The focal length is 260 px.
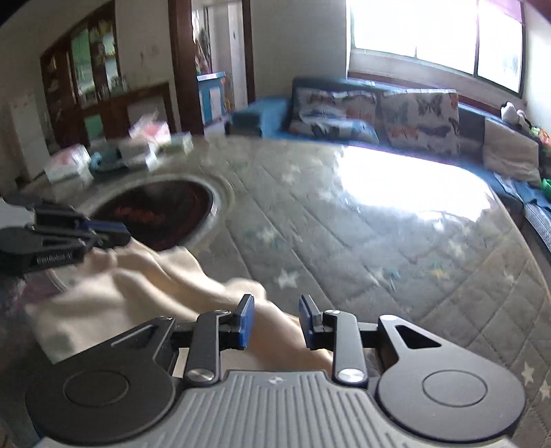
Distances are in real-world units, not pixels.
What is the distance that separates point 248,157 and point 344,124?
1.27 metres

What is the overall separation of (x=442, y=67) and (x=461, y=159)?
1175 millimetres

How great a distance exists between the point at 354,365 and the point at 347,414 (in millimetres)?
20

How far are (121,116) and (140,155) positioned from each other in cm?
193.5

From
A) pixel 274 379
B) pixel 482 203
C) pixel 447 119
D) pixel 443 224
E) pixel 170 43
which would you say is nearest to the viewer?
pixel 274 379

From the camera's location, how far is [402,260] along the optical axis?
253mm

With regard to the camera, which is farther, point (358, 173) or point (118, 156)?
point (118, 156)

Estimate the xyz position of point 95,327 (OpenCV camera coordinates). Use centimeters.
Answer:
(-15.0, 7.2, 16.3)

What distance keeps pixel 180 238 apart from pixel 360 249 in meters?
0.21

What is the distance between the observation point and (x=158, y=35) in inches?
65.91

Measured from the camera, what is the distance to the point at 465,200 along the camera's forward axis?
349 mm

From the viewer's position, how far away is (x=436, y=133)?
1.41 m

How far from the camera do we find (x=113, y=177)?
455mm

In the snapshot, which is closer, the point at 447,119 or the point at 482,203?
the point at 482,203

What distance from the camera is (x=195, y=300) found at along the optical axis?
0.17 meters

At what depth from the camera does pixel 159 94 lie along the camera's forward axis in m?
2.02

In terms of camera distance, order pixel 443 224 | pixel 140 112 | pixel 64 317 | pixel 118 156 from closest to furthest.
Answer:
pixel 64 317 → pixel 443 224 → pixel 118 156 → pixel 140 112

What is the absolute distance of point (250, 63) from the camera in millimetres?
1749

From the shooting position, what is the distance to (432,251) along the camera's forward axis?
0.26 metres

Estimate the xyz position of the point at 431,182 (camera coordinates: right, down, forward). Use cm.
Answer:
(28.1, -10.5, 39.6)

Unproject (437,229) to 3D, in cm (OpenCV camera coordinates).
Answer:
(21.3, -1.4, 29.2)

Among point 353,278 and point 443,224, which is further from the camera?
point 443,224

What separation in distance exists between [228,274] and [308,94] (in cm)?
176.7
